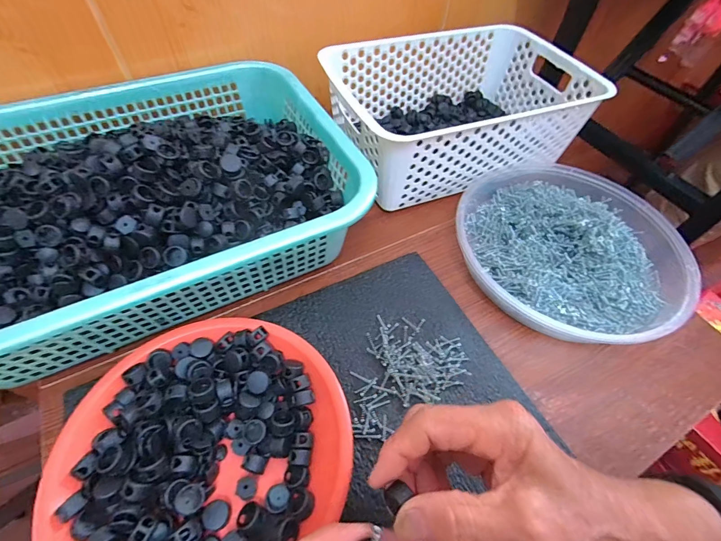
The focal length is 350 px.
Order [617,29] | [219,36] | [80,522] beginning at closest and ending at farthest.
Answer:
1. [80,522]
2. [219,36]
3. [617,29]

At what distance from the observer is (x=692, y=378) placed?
1.065 feet

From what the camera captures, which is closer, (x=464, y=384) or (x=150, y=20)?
(x=464, y=384)

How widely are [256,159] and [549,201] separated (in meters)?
0.316

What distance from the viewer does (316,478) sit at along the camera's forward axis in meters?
0.244

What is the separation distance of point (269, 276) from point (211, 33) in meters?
0.308

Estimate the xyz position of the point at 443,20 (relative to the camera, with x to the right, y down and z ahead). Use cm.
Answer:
(12.7, -38.1, 53.1)

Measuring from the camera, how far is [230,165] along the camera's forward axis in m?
0.297

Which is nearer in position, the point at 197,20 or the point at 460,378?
the point at 460,378

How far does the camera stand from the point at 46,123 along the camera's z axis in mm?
370

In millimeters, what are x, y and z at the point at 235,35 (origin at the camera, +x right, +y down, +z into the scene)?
(-151, -285, 423)

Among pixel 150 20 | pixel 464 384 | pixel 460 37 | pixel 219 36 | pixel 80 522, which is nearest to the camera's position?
pixel 80 522

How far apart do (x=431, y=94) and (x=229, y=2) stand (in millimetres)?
289

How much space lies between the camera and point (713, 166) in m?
0.599

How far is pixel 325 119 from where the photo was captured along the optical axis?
0.360m

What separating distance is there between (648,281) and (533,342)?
153mm

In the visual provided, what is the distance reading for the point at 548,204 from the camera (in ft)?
1.273

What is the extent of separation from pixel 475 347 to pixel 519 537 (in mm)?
181

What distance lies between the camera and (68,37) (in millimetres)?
353

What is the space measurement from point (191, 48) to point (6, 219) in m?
0.270

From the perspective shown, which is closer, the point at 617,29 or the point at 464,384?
the point at 464,384

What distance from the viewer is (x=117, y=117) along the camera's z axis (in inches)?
15.61

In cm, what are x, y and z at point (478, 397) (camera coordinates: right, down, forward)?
(9.9, 10.7, 29.3)
